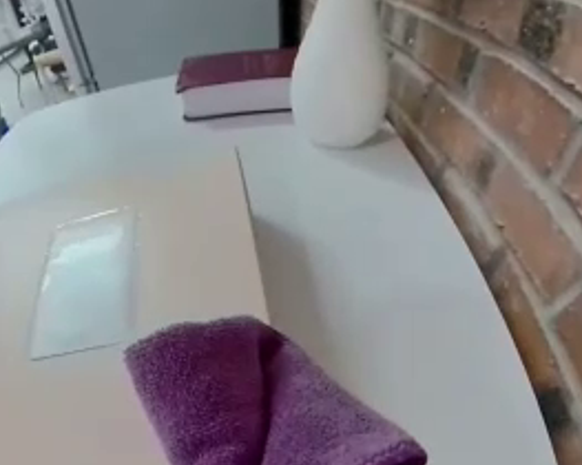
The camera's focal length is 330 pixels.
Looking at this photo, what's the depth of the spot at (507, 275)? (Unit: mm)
250 mm.
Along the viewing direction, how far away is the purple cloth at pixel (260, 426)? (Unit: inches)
3.5 in.
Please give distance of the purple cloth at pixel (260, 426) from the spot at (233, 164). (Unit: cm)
18.4 cm.
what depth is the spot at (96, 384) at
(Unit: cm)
12.0 cm.
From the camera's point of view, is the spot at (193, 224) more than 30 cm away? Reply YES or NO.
NO.
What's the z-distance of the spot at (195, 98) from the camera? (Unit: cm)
44.0 cm.
